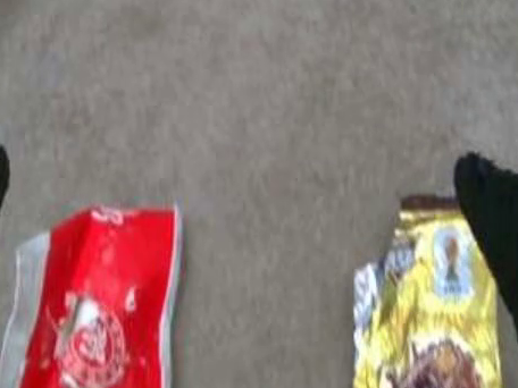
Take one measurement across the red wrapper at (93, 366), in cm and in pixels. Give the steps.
Actual size ≈ 9.4 cm
Edge pixels: (0, 360), (169, 371)
Size in pixels = √((169 - 0)² + (371 - 360)²) = 169 px
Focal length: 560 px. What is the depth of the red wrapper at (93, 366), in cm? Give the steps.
Depth = focal length · actual size / size in pixels = 560 · 9.4 / 169 = 31.1 cm
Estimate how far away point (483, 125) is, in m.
0.358
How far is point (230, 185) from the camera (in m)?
0.382
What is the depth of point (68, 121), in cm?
44.1
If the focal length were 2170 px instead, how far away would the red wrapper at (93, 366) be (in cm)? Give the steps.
Depth = focal length · actual size / size in pixels = 2170 · 9.4 / 169 = 120.7 cm
